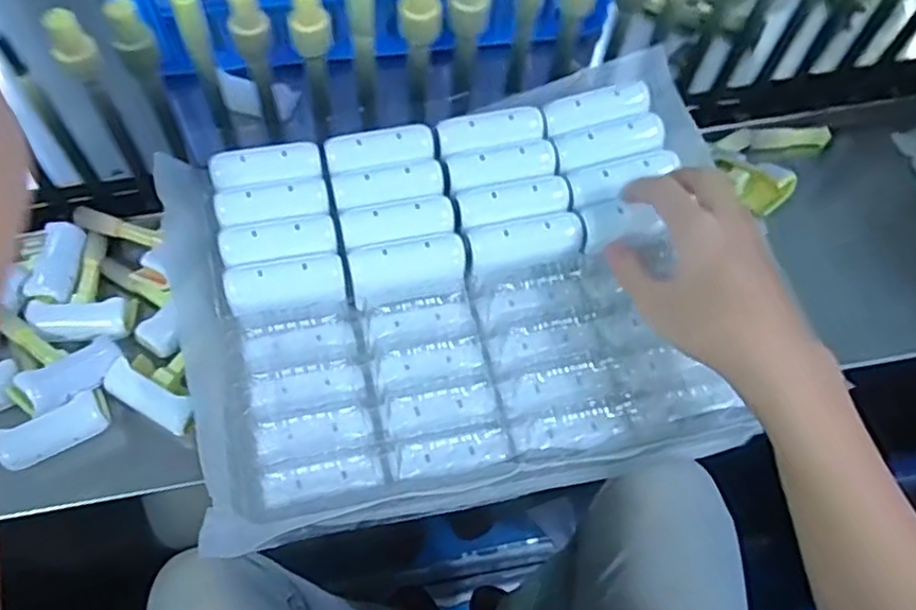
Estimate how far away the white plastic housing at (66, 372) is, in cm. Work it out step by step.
Edge pixels: (16, 400), (121, 351)
True size ≈ 8.6 cm
Size in the image = sqrt((121 - 16)^2 + (400 - 351)^2) = 116 px
Focal length ≈ 680 px
Distance = focal length * true size / size in the image = 680 * 8.6 / 116 = 50.4 cm
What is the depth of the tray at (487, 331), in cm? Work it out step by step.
Edge pixels: (164, 274), (711, 155)
True size ≈ 38.0 cm
Size in the image = sqrt((711 - 164)^2 + (274 - 155)^2) = 560 px
Distance = focal length * true size / size in the image = 680 * 38.0 / 560 = 46.1 cm
